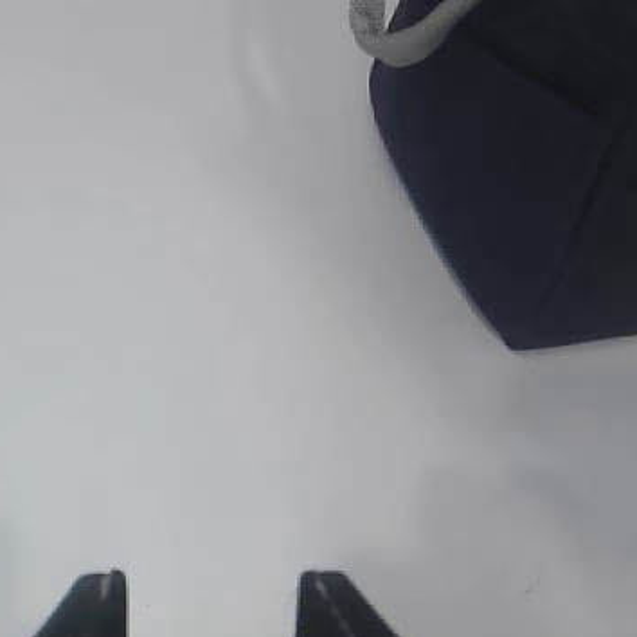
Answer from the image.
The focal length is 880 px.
Question: If the gripper's shell got scuffed by the grey webbing handle at pixel (407, 45), which side, right or left in the camera's view, would the scuff most likely be on?
A. left
B. right
Answer: B.

Question: The bag at pixel (580, 143) never gets reached by a sideways scan starting at the image centre if the scan goes which way, right or left?
A. right
B. left
Answer: B.

Question: Suppose a half-photo thumbnail must include the part of the bag at pixel (580, 143). Which half, left or right, should it show?
A. right
B. left
Answer: A.

